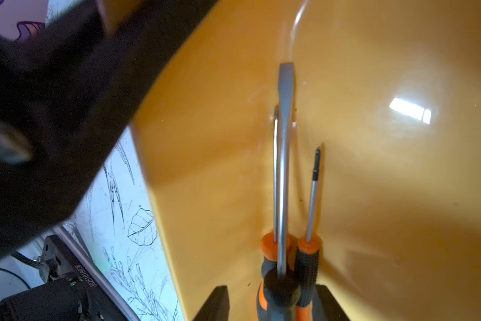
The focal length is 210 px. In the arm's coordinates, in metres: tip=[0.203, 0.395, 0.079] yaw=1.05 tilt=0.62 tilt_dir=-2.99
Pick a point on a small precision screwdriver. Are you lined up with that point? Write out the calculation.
Small precision screwdriver: at (312, 197)
Where the gripper would land if it went straight down: (288, 276)
Offset right in the picture ≈ 0.014 m
Offset up in the picture ≈ 0.042 m
Picture right, in the arm's axes = (cos(yaw), sin(yaw)) = (cos(1.05), sin(1.05)) = (0.498, 0.867)
Picture up, in the arm's axes = (-sin(yaw), cos(yaw)) = (-0.867, 0.498)
Move = offset right × picture right + offset up × picture up = 0.014 × (0.498, 0.867) + 0.042 × (-0.867, 0.498) = (-0.029, 0.033) m
Goal = tip + move = (0.203, 0.395) + (-0.029, 0.033) = (0.174, 0.428) m
Length of the move = √((-0.029)² + 0.033²) = 0.044 m
Lined up (within 0.02 m)? 0.044 ≥ 0.02, so no
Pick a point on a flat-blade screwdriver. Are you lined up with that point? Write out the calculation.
Flat-blade screwdriver: at (286, 160)
Where the gripper would land if it went straight down: (288, 276)
Offset right in the picture ≈ 0.003 m
Offset up in the picture ≈ 0.061 m
Picture right, in the arm's axes = (cos(yaw), sin(yaw)) = (cos(1.05), sin(1.05)) = (0.498, 0.867)
Picture up, in the arm's axes = (-sin(yaw), cos(yaw)) = (-0.867, 0.498)
Move = offset right × picture right + offset up × picture up = 0.003 × (0.498, 0.867) + 0.061 × (-0.867, 0.498) = (-0.051, 0.033) m
Goal = tip + move = (0.203, 0.395) + (-0.051, 0.033) = (0.152, 0.428) m
Length of the move = √((-0.051)² + 0.033²) = 0.061 m
Lined up (within 0.02 m)? 0.061 ≥ 0.02, so no
